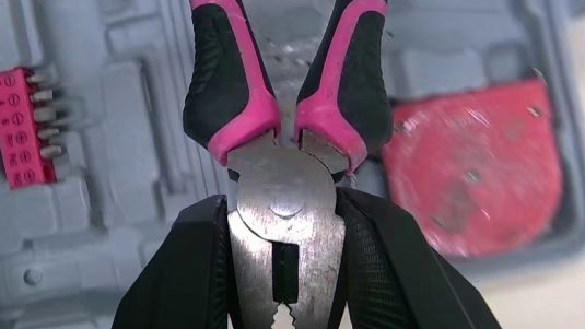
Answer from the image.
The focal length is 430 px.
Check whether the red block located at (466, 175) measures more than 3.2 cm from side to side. Yes
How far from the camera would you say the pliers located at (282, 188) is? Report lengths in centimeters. 8.6 cm
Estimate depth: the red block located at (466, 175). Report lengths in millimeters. 148 mm
